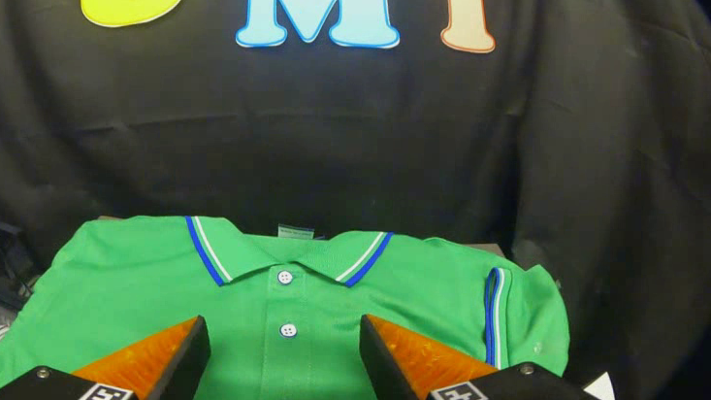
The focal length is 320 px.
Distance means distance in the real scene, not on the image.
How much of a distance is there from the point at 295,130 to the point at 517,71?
1.987 feet

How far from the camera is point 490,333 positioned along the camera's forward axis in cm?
17.5

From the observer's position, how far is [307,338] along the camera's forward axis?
0.562 ft

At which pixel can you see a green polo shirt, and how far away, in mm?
(284, 313), 183 mm

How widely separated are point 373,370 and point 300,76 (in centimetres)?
65.4

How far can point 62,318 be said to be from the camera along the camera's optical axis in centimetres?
13.0

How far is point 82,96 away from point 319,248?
2.344ft

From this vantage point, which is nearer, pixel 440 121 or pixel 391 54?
pixel 391 54

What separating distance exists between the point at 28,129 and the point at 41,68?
0.184 m

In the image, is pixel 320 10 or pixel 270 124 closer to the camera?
pixel 320 10

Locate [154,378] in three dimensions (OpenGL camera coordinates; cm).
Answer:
(-6.5, -7.4, -7.8)

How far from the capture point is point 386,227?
88.7 centimetres

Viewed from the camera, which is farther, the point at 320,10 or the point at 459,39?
the point at 459,39

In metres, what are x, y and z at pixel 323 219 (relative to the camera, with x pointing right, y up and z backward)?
(-0.083, -0.060, -0.832)

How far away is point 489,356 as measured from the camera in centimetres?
15.9

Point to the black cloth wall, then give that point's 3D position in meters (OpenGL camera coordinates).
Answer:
(284, 138), at (-0.158, 0.161, -0.698)

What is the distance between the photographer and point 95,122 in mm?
533

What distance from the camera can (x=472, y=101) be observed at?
72.4 cm

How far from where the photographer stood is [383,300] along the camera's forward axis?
20.0 centimetres
